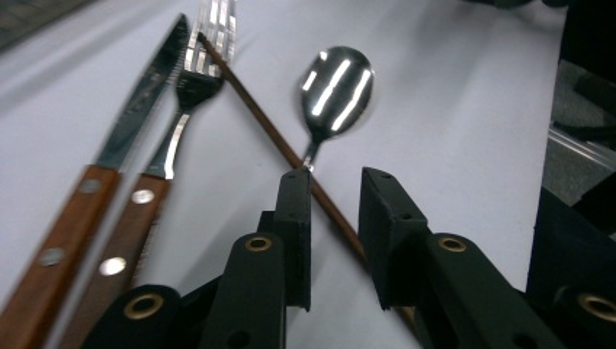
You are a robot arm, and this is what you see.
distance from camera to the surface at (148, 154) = 13.7 cm
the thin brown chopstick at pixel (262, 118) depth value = 15.5 cm
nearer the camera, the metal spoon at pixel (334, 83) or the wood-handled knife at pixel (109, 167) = the wood-handled knife
